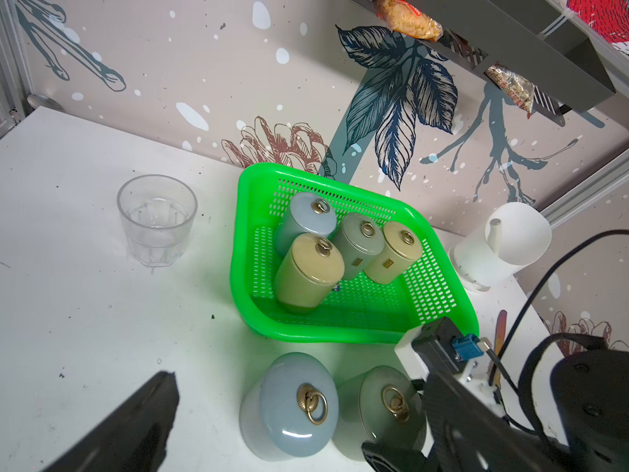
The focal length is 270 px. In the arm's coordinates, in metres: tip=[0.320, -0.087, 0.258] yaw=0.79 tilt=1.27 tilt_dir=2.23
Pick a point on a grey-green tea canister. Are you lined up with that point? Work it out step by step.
Grey-green tea canister: at (387, 405)
Where the gripper would land if it went straight down: (202, 458)
Offset right in the image ≈ 0.153 m
Offset up in the image ≈ 0.035 m
Image right, in the arm's axes = (cos(yaw), sin(yaw)) = (cos(0.79), sin(0.79)) = (0.704, 0.710)
Image up, in the arm's axes = (-sin(yaw), cos(yaw)) = (-0.710, 0.704)
Move = offset right * image right + offset up * image up = 0.153 * (0.704, 0.710) + 0.035 * (-0.710, 0.704) = (0.083, 0.133) m
New position = tip + move = (0.320, -0.087) + (0.083, 0.133) = (0.403, 0.046) m
Length of the move = sqrt(0.083^2 + 0.133^2) = 0.157 m
Lined up (within 0.02 m)? 0.157 >= 0.02, so no
